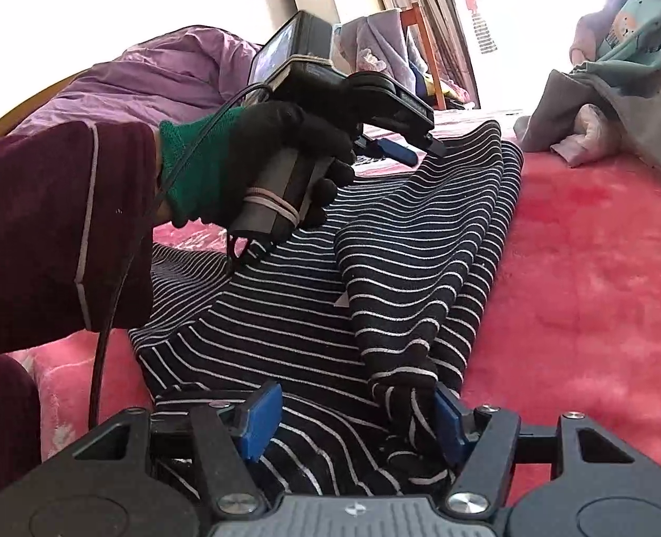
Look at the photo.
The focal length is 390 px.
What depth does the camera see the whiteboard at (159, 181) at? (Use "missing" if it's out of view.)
missing
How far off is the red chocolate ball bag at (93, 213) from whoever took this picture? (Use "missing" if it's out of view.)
missing
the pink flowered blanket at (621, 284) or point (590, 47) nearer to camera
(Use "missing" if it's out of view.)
the pink flowered blanket at (621, 284)
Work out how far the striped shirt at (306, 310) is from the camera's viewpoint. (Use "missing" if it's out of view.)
258 mm
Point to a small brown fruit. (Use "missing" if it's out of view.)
missing
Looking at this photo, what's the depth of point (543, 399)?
144 mm
